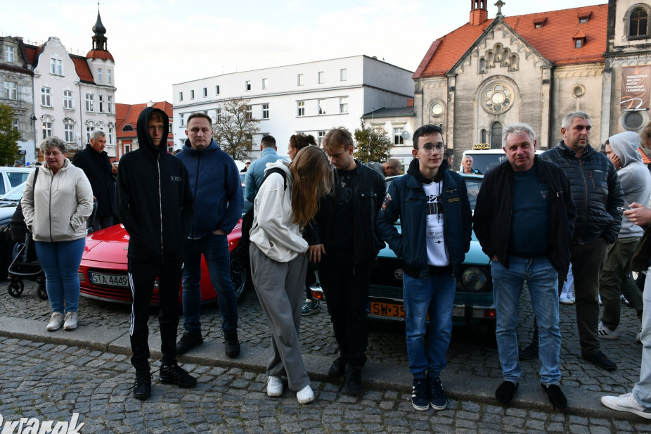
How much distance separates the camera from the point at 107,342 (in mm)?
5088

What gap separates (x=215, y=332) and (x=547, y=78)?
1776 inches

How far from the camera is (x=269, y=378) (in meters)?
4.08

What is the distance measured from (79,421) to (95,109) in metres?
65.4

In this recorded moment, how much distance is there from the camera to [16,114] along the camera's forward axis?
52270mm

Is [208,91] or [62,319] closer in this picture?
[62,319]

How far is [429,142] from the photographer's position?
3.84 meters

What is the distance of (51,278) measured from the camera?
221 inches

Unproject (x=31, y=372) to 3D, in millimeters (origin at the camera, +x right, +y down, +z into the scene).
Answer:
(-2543, 1344, 4517)

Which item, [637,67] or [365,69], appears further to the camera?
[365,69]

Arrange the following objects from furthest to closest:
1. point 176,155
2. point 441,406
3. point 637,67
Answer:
point 637,67 → point 176,155 → point 441,406

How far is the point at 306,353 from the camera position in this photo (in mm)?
4890

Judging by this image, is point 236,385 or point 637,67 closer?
point 236,385

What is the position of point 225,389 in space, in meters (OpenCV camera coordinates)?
(-0.80, 1.38, 4.18)

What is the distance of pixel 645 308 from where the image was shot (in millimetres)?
3458

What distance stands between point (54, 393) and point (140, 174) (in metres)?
1.83

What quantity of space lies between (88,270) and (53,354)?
4.55 ft

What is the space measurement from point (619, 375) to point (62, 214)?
553 cm

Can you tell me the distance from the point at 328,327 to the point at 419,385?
1992 millimetres

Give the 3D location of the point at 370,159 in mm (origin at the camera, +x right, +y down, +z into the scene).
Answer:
(4307, -5555, 50242)

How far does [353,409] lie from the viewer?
3824 millimetres

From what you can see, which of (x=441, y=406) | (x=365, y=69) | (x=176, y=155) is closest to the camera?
(x=441, y=406)

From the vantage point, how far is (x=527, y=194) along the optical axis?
3812 mm
